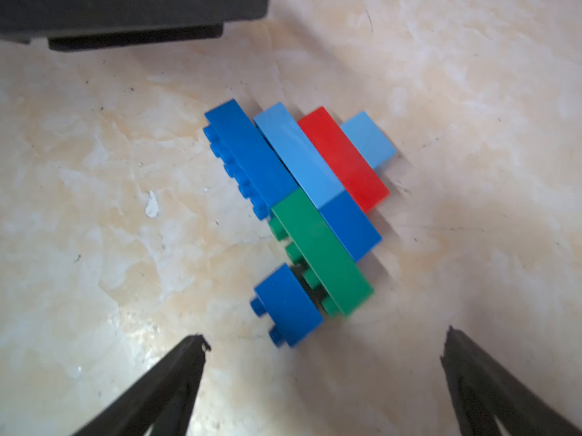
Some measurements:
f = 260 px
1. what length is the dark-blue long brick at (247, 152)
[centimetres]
6.5 centimetres or so.
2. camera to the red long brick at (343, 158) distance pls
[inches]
It's about 5.9 inches away.
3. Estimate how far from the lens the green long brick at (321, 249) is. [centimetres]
It's roughly 13.5 centimetres from the lens.
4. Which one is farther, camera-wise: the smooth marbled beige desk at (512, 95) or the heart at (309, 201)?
The smooth marbled beige desk, by depth.
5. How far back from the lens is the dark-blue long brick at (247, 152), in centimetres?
About 14.7 centimetres.
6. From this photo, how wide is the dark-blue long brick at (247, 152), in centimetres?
Maybe 2.8 centimetres.
